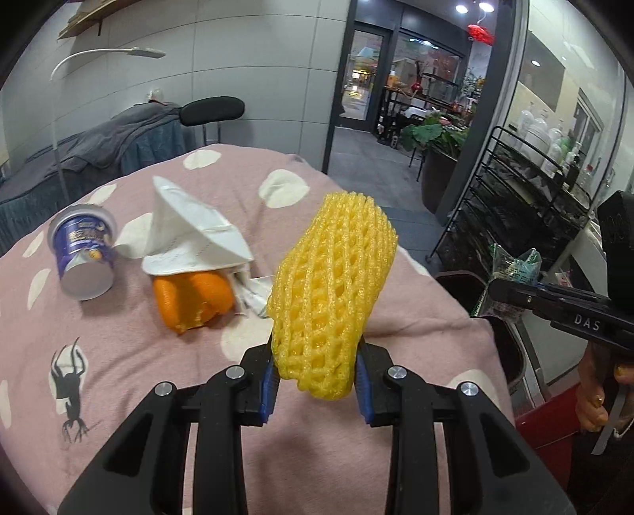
| the point at x=227, y=296 distance to camera | 20.3 centimeters |
| farther object (the point at x=274, y=97 | the point at x=277, y=335) | the point at x=274, y=97 |
| 3D dist the point at x=409, y=142 to the point at x=449, y=407 | 224.1 centimeters |
| straight-line distance the point at x=153, y=149 to the point at x=466, y=118 | 418.4 centimeters |
| the point at x=153, y=149 depth estimate | 67.7 centimeters |
| camera proximity the point at x=409, y=142 vs the point at x=466, y=118 | the point at x=409, y=142 |
| depth at the point at x=449, y=407 | 6.0 centimeters |
| true distance the point at x=227, y=296 to the point at x=277, y=335 | 13.5 centimeters |
